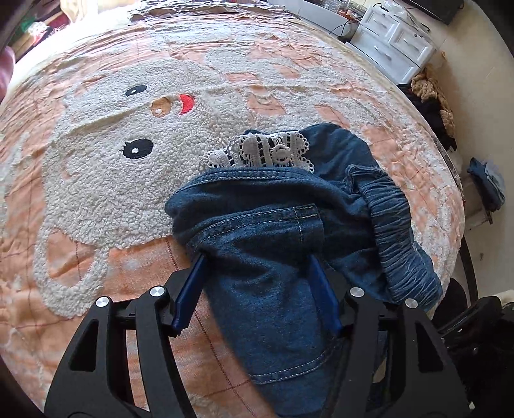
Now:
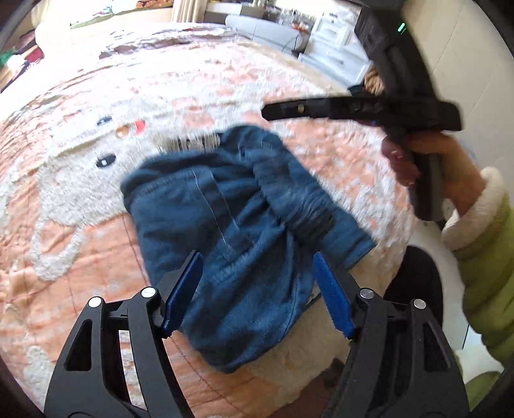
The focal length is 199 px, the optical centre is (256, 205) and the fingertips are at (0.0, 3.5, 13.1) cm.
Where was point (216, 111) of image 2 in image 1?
[285, 97]
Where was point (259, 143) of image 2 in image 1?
[351, 154]
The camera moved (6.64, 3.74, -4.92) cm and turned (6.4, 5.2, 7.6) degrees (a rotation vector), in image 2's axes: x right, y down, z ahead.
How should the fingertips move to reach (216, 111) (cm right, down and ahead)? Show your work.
Same point in image 1: (285, 97)
Lens distortion: too large to triangulate
Estimated depth: about 29.9 cm
Right of the camera: about -6.7 cm
Down from the camera: about -15.7 cm
Offset = (right, down, depth) - fingertips = (-6.7, -15.7, 29.9) - (0.0, 3.5, 13.1) = (-6.7, -19.2, 16.8) cm
Would closing now pinch that exact spot? no
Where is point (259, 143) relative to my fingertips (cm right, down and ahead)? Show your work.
Same point in image 1: (351, 154)
Lens distortion: too large to triangulate
Estimated depth: about 23.6 cm
Right of the camera: about 0.4 cm
Down from the camera: about -7.6 cm
Offset = (right, down, depth) - fingertips = (0.4, -7.6, 23.6) - (0.0, 3.5, 13.1) = (0.4, -11.1, 10.5) cm
Would closing now pinch that exact spot? no
